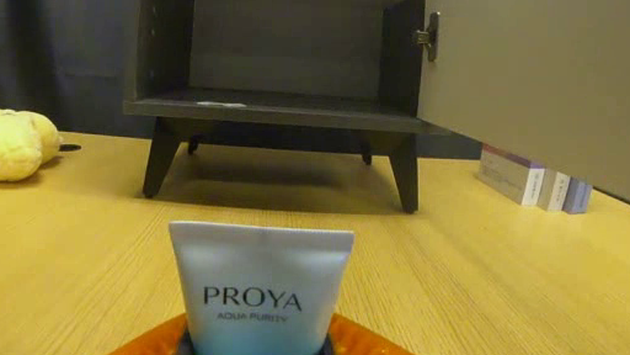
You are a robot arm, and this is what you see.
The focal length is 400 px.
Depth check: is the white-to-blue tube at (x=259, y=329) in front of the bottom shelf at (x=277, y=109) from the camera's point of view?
Yes
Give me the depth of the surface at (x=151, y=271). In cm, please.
29.2 cm
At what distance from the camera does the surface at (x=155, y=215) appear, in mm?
402 mm
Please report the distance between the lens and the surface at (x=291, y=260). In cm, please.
10.5 cm
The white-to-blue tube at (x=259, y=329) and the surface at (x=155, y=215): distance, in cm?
33.0 cm
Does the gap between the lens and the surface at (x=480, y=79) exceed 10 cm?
Yes
